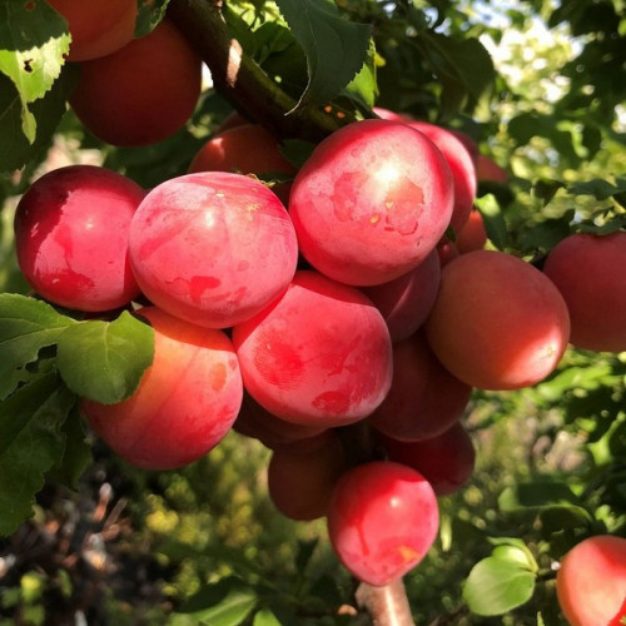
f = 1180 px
Set the gripper width for the green leaf at (105, 357): how wide is it?
Options: 2.6 cm | 1.3 cm

2.6 cm

Can you estimate how wide the ripe fruit at (212, 247) actually is?
Options: 2.9 cm | 4.5 cm

4.5 cm

How much is the width of the dark red plum at (78, 237)?
Options: 4.1 cm | 0.7 cm | 1.2 cm | 2.2 cm

4.1 cm

